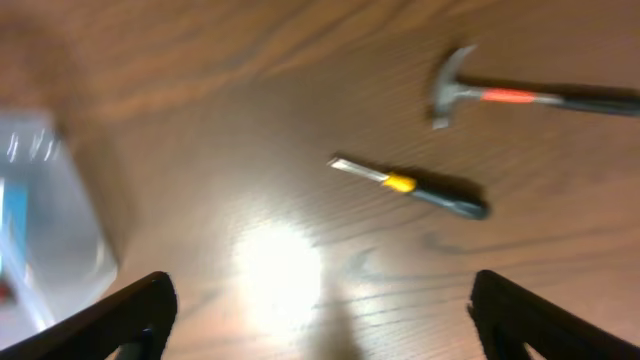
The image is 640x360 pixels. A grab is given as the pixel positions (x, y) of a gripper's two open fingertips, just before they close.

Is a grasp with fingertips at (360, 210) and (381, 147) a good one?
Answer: No

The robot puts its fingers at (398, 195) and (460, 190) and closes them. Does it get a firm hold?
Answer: No

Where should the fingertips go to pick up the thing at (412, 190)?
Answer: [[426, 212], [441, 174]]

